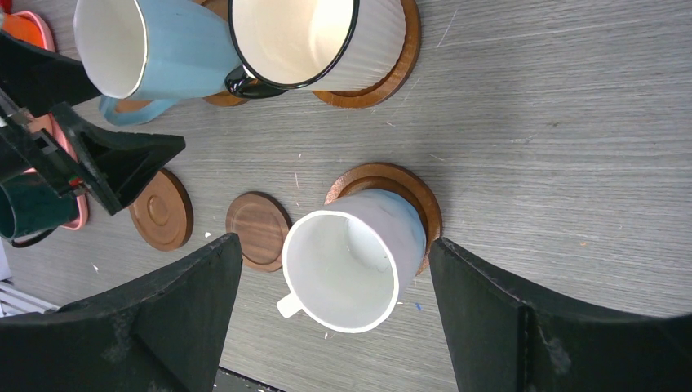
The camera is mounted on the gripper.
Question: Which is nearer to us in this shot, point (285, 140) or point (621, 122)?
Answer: point (621, 122)

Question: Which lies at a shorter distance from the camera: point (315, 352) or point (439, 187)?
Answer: point (439, 187)

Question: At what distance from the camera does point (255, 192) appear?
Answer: approximately 37.8 cm

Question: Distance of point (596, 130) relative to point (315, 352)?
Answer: approximately 33.6 cm

